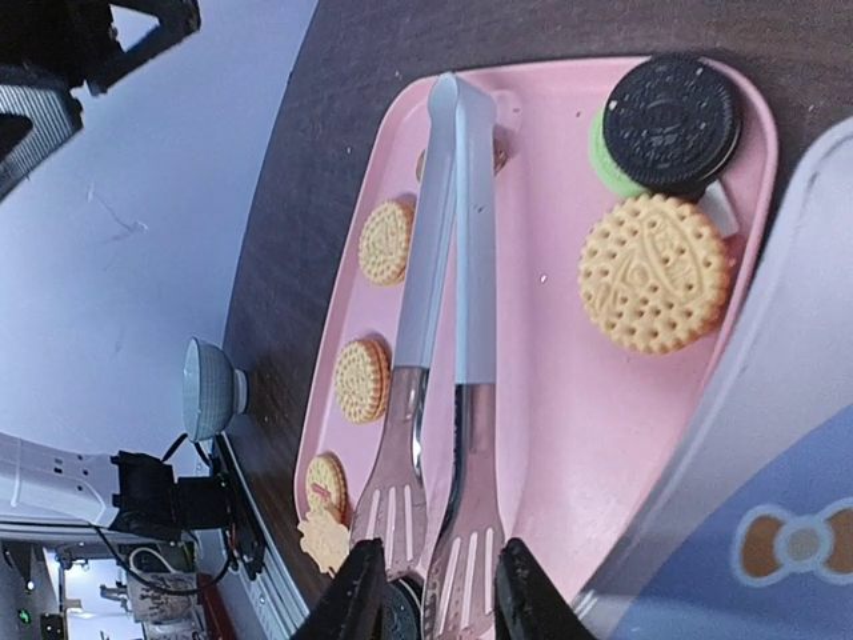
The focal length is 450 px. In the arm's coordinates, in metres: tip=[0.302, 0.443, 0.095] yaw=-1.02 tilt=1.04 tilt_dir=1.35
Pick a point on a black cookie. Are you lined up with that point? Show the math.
Black cookie: pixel (673, 112)
Where the gripper would land if it went straight down: (608, 506)
Gap right in the picture ≈ 0.050 m
Gap up in the picture ≈ 0.115 m
Picture right, in the arm's axes = (cos(yaw), sin(yaw)) = (cos(-1.02), sin(-1.02)) = (0.523, -0.852)
Picture up, in the arm's axes = (-sin(yaw), cos(yaw)) = (0.852, 0.523)
Move = gap right × picture right + gap up × picture up = 0.050 × (0.523, -0.852) + 0.115 × (0.852, 0.523) = (0.124, 0.018) m
Target = tip + move = (0.302, 0.443) + (0.124, 0.018) = (0.426, 0.461) m
Distance to move = √(0.124² + 0.018²) = 0.125 m
Lined up (within 0.02 m)? 0.125 ≥ 0.02, so no
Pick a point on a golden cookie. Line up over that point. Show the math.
Golden cookie: pixel (656, 280)
Where the gripper would land if it went straight down: (608, 506)
Gap right in the picture ≈ 0.031 m
Gap up in the picture ≈ 0.068 m
Picture right, in the arm's axes = (cos(yaw), sin(yaw)) = (cos(-1.02), sin(-1.02)) = (0.523, -0.852)
Picture up, in the arm's axes = (-sin(yaw), cos(yaw)) = (0.852, 0.523)
Move = gap right × picture right + gap up × picture up = 0.031 × (0.523, -0.852) + 0.068 × (0.852, 0.523) = (0.074, 0.009) m
Target = tip + move = (0.302, 0.443) + (0.074, 0.009) = (0.376, 0.452) m
Distance to move = √(0.074² + 0.009²) = 0.075 m
Lined up before the move (within 0.02 m)? 0.075 ≥ 0.02, so no
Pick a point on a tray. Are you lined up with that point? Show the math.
Tray: pixel (593, 414)
Where the gripper would land if it went straight down: (608, 506)
Gap right in the picture ≈ -0.005 m
Gap up in the picture ≈ 0.032 m
Picture right, in the arm's axes = (cos(yaw), sin(yaw)) = (cos(-1.02), sin(-1.02)) = (0.523, -0.852)
Picture up, in the arm's axes = (-sin(yaw), cos(yaw)) = (0.852, 0.523)
Move = gap right × picture right + gap up × picture up = -0.005 × (0.523, -0.852) + 0.032 × (0.852, 0.523) = (0.025, 0.021) m
Target = tip + move = (0.302, 0.443) + (0.025, 0.021) = (0.327, 0.464) m
Distance to move = √(0.025² + 0.021²) = 0.033 m
Lined up (within 0.02 m)? 0.033 ≥ 0.02, so no
